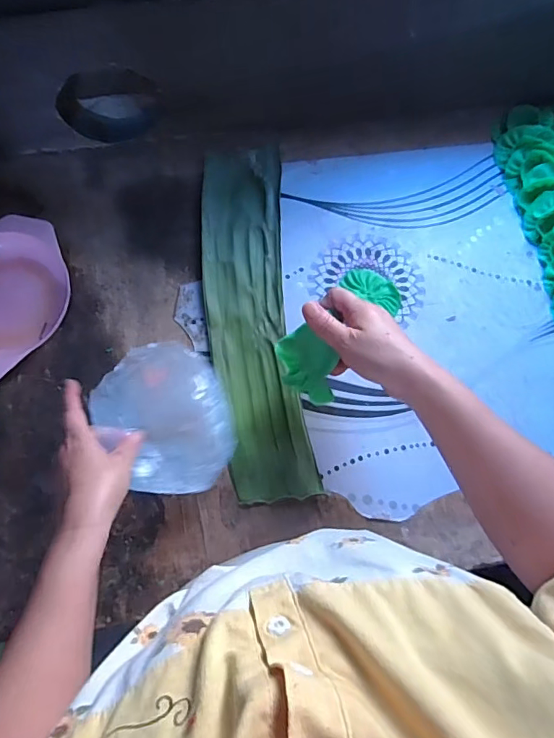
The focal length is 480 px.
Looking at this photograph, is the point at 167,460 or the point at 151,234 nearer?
the point at 167,460

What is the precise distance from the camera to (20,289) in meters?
0.537

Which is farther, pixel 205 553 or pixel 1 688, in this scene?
pixel 205 553

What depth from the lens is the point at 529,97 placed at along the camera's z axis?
1.975 feet

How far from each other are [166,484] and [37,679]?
0.590 feet

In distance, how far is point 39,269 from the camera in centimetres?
54.4

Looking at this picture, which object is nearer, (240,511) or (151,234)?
(240,511)

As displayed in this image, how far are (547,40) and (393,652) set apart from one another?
639 millimetres

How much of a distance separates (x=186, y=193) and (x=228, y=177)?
0.056 meters

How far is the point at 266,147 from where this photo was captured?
0.580m

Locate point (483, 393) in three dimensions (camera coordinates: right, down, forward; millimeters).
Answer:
(227, 25, 547)

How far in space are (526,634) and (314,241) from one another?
435mm

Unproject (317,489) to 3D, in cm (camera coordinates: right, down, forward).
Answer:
(4.0, 12.2, 50.7)

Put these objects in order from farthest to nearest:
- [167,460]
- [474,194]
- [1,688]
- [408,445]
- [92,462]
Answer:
1. [474,194]
2. [408,445]
3. [167,460]
4. [92,462]
5. [1,688]

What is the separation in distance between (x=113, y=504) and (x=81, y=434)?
7.0 cm

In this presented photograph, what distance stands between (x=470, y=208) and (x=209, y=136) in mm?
339

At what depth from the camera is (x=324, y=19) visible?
0.522m

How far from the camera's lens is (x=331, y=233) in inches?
22.76

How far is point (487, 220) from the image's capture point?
59.9cm

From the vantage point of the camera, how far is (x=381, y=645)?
0.246 metres

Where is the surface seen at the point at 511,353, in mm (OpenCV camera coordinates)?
(264, -19, 558)

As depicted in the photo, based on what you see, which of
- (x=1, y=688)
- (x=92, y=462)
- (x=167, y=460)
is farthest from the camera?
(x=167, y=460)

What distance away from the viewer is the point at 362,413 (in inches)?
21.04
